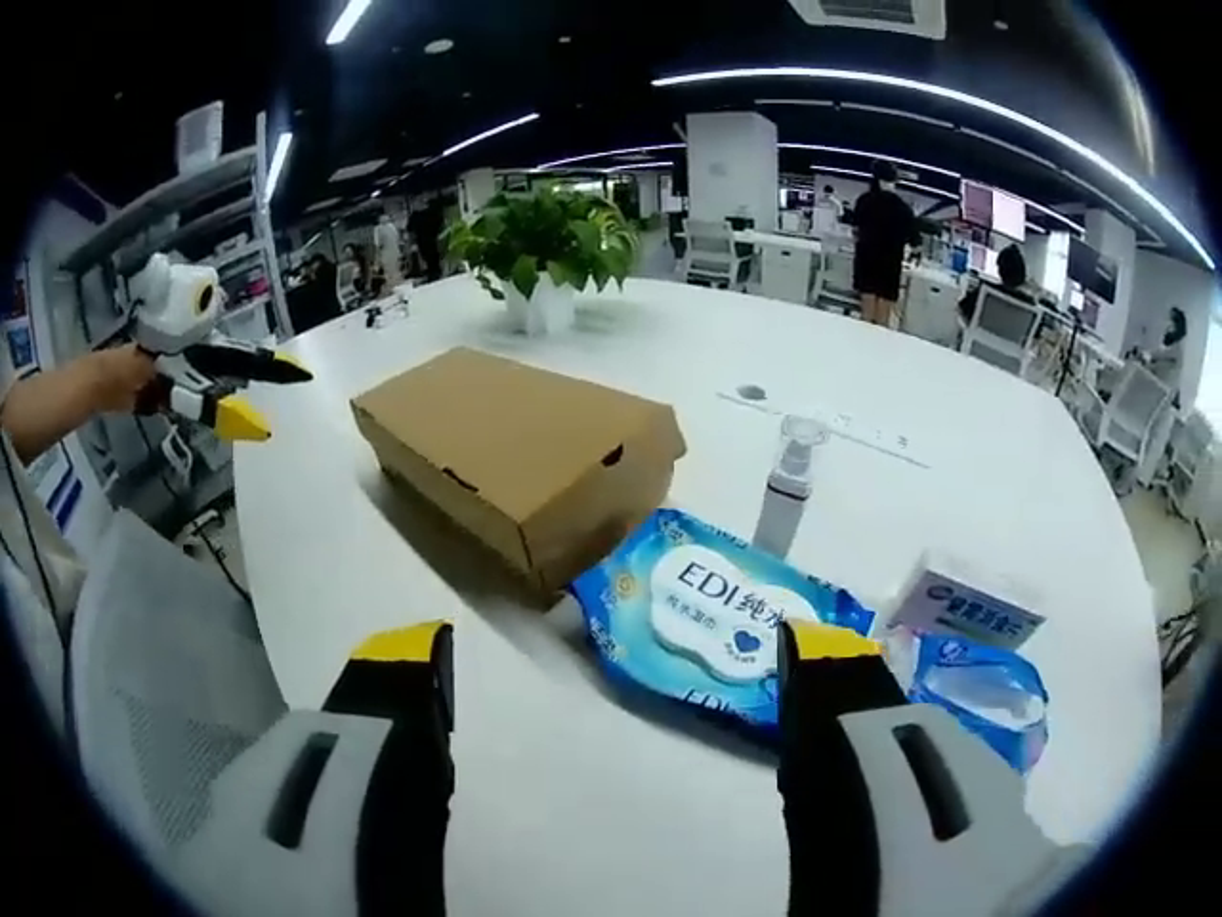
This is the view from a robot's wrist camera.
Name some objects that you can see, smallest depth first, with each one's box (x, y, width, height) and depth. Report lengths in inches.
blue wet wipes pack: [571, 508, 303, 220], 8.6 in
clear spray bottle: [752, 415, 77, 145], 8.9 in
brown cardboard box: [353, 348, 332, 244], 9.7 in
green potted plant: [445, 189, 193, 145], 24.9 in
gray mesh chair: [813, 237, 48, 78], 99.5 in
gray mesh chair: [684, 220, 66, 68], 119.8 in

